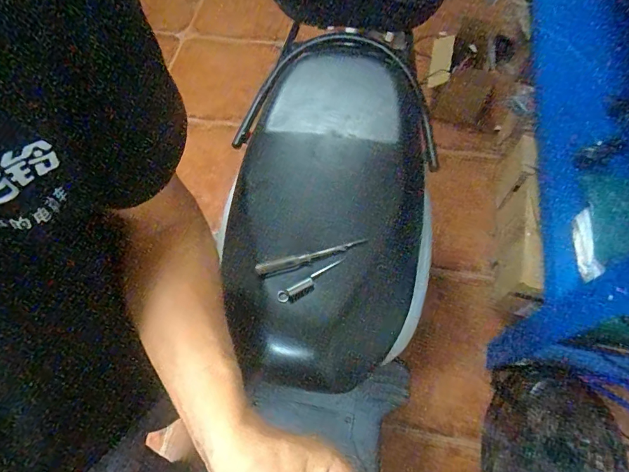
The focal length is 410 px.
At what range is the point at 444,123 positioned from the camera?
1.581 metres

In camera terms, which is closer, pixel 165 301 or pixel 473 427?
pixel 165 301

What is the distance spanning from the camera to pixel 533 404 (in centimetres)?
101.6

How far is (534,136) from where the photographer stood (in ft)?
4.325

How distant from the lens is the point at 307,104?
0.703 meters

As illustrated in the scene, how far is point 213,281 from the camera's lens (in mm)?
347

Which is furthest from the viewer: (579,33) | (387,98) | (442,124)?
(442,124)

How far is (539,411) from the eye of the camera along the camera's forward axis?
994mm

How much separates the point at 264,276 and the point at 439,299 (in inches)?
35.56

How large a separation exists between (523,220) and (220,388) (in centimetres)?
120.7

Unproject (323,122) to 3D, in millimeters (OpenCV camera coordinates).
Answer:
(13, -189, 691)

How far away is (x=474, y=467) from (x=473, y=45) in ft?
4.629

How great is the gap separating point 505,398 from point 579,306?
1.035ft

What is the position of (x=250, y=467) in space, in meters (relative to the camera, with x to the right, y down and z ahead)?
(-0.041, 0.149, 0.265)

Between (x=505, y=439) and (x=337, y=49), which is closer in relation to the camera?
(x=337, y=49)

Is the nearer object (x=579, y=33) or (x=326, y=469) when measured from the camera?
(x=326, y=469)

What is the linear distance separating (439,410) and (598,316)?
0.487 meters

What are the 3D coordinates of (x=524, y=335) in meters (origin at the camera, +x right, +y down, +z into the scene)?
(0.581, 0.277, 1.161)

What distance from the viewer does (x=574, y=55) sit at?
1295mm

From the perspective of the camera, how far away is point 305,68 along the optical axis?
72.9cm

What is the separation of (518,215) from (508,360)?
1.433ft

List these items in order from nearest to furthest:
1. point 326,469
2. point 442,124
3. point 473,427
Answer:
point 326,469 → point 473,427 → point 442,124

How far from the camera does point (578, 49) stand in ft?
4.244
